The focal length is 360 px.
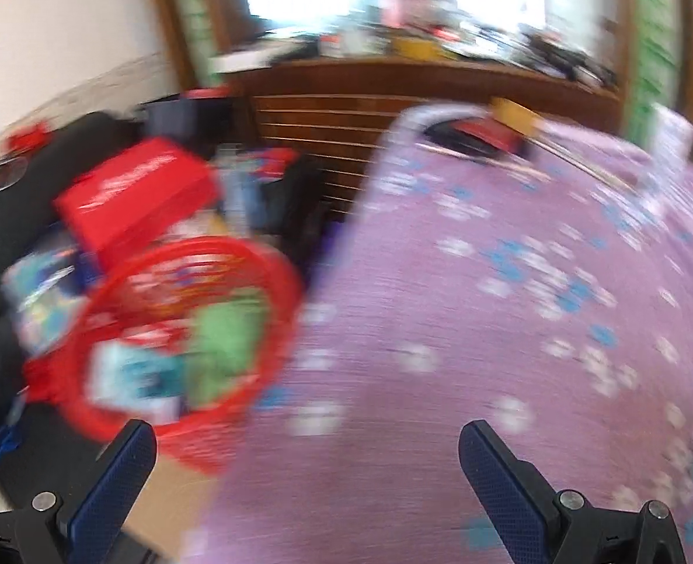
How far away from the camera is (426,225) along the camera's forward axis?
1.204 ft

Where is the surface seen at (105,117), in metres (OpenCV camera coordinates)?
(-0.776, -0.581, 0.912)

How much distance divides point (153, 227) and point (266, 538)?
74.7 centimetres

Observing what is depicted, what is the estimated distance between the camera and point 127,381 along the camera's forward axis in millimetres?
236

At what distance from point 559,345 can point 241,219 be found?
0.766 m

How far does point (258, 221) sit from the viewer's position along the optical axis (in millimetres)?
931

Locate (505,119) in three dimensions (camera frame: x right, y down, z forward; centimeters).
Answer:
(24.8, -25.2, 47.3)

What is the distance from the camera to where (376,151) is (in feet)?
3.348

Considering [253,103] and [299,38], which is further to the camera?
[253,103]

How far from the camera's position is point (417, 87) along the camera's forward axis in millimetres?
843

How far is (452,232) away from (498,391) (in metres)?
0.182

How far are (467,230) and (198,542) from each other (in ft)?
1.186

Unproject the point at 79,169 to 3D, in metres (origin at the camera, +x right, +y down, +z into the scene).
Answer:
(-0.792, -0.369, 0.830)

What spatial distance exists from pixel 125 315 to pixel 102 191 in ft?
2.133

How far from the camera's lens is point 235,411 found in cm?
19.9

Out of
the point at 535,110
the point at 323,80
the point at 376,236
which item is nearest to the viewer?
the point at 376,236

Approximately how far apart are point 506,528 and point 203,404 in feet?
0.758

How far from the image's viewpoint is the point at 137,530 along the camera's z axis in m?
0.274

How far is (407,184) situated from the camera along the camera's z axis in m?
0.425

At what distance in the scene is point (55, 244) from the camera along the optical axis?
0.689m

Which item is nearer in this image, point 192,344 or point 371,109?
point 192,344

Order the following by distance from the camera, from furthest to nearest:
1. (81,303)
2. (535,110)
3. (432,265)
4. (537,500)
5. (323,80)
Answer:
(323,80), (535,110), (81,303), (432,265), (537,500)

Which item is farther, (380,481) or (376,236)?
(376,236)
